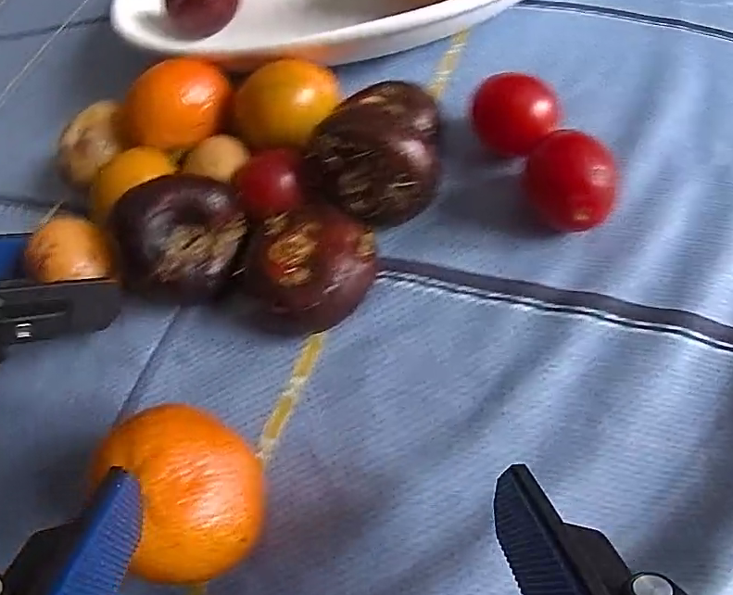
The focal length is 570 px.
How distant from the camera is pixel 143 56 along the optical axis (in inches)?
11.65

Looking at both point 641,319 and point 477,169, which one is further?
point 477,169

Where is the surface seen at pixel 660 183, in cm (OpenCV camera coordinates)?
(10.3, -4.0, 17.8)

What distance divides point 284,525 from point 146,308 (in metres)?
0.097

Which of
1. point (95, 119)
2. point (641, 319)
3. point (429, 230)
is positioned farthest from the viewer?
point (95, 119)

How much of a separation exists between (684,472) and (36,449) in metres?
0.209

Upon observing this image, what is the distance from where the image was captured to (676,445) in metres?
0.134

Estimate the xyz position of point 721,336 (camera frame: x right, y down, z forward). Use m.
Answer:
(0.105, 0.010, 0.145)

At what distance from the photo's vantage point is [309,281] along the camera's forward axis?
0.164 m

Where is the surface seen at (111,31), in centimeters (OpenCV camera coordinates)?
(-16.9, -18.4, 33.1)

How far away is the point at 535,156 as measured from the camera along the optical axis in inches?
6.57

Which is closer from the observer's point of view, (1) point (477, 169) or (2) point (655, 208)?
(2) point (655, 208)

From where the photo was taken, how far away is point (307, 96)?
0.638 ft

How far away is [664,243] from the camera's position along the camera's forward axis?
166 mm

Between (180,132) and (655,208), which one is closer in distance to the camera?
(655,208)

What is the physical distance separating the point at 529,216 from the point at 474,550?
10.6 cm

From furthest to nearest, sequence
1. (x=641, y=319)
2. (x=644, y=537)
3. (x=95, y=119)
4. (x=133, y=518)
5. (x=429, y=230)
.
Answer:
(x=95, y=119) > (x=429, y=230) > (x=641, y=319) > (x=644, y=537) > (x=133, y=518)

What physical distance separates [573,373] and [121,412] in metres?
0.143

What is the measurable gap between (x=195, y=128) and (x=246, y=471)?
0.441 feet

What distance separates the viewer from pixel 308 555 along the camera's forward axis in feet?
0.463

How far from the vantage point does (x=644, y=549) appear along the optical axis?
122 millimetres

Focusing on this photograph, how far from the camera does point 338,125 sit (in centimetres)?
17.1

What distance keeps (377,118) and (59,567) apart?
148 millimetres
